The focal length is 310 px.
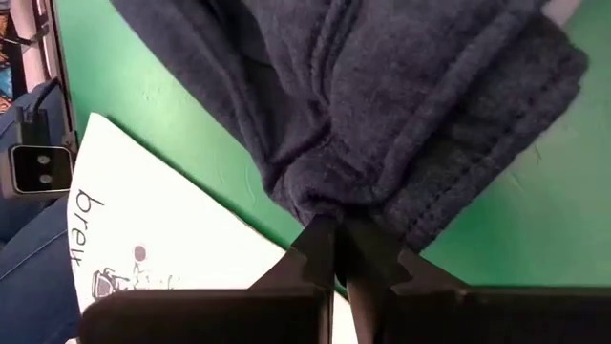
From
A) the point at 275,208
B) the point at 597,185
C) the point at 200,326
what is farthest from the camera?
the point at 275,208

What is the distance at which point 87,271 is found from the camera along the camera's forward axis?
293 mm

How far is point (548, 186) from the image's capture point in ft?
0.473

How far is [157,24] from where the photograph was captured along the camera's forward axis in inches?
6.96

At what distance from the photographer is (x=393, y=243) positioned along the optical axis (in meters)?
0.075

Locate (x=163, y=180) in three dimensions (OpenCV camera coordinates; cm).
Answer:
(-11.5, 0.6, 24.9)

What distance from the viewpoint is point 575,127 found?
0.139 m

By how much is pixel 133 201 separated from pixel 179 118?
83 mm

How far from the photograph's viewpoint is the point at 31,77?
221.2 cm

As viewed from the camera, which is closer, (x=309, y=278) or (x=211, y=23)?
(x=309, y=278)

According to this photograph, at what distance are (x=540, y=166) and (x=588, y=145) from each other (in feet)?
0.064

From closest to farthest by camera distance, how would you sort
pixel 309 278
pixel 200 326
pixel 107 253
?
pixel 200 326 < pixel 309 278 < pixel 107 253

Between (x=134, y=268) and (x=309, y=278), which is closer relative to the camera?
(x=309, y=278)

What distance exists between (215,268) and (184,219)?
4.6 cm

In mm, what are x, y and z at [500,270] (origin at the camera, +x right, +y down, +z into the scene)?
(96, 48, 153)

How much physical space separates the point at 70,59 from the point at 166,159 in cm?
17.4

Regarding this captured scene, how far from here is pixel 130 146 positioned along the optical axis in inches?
10.38

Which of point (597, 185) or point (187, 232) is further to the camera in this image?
point (187, 232)

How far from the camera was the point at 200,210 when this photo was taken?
0.765 ft

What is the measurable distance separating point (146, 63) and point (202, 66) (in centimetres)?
12.1

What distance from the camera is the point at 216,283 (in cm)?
22.9

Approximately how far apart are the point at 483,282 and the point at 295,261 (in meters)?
0.133

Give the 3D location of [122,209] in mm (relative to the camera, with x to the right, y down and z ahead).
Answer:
(-160, 32, 268)
